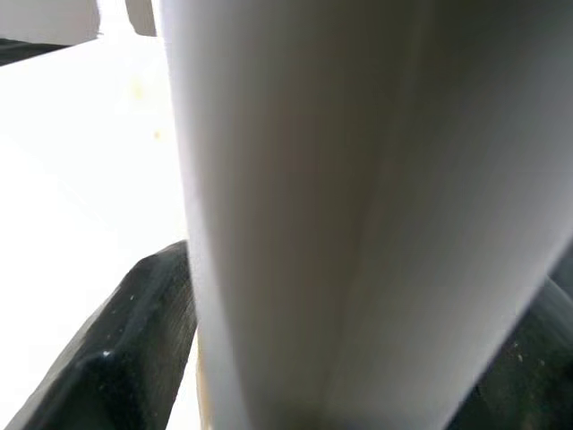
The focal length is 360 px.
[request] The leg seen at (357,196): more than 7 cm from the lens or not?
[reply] No
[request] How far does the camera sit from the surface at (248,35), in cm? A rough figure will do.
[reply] Approximately 5 cm
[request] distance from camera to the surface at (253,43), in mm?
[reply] Approximately 46 mm
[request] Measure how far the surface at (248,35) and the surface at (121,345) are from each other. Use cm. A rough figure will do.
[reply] Approximately 5 cm
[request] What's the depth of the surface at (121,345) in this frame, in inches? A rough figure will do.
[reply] Approximately 2 in
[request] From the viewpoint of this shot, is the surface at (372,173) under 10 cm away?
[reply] Yes
